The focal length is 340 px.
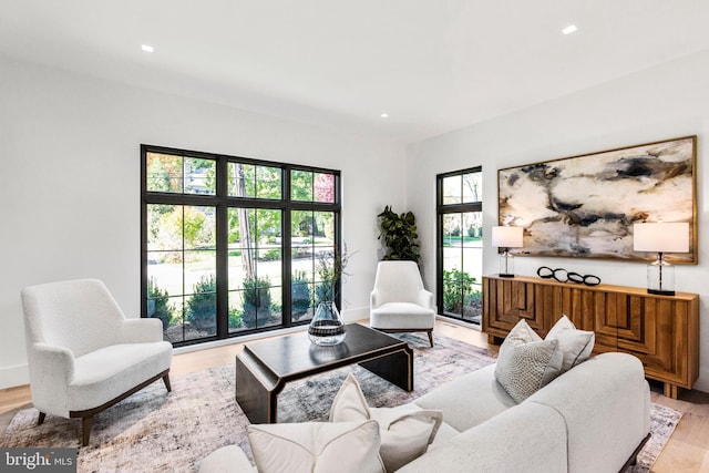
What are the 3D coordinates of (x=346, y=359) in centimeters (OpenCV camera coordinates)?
(-6, 90, 247)

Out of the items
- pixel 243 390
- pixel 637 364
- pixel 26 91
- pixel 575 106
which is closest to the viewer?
pixel 637 364

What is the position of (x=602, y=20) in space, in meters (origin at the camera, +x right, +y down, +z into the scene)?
(1.74, -1.52, 2.38)

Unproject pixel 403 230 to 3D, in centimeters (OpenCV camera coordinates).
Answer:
(77, -9, 527)

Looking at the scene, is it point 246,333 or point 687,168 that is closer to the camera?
point 687,168

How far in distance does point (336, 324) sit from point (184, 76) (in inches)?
108

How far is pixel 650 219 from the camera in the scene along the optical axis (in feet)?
10.1

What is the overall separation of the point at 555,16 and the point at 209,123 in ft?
11.3

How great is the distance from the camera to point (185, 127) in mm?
3748

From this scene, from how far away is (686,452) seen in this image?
2049mm

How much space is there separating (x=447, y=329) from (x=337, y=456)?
13.2ft

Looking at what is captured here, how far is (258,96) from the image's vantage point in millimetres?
3748

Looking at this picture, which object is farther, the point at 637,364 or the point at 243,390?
the point at 243,390

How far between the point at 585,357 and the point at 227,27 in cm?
309

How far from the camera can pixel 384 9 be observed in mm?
2271

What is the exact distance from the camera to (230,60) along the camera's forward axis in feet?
9.66

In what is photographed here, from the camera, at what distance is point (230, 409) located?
2559mm

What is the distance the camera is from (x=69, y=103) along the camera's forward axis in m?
3.16

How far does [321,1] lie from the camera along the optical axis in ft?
7.21

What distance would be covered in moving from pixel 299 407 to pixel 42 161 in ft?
10.3

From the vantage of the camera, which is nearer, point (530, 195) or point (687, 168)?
point (687, 168)

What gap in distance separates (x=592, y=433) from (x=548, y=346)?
0.42 m

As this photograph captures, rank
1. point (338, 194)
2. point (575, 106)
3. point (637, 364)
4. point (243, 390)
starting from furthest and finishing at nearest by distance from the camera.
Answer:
1. point (338, 194)
2. point (575, 106)
3. point (243, 390)
4. point (637, 364)
